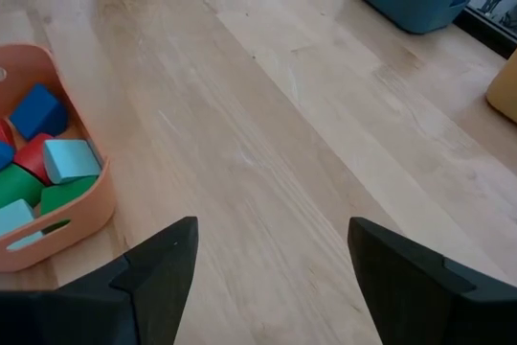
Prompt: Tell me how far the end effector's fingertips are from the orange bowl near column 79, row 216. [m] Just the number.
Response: 0.122

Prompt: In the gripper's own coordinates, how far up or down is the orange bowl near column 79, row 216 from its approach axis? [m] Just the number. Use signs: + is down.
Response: 0.028

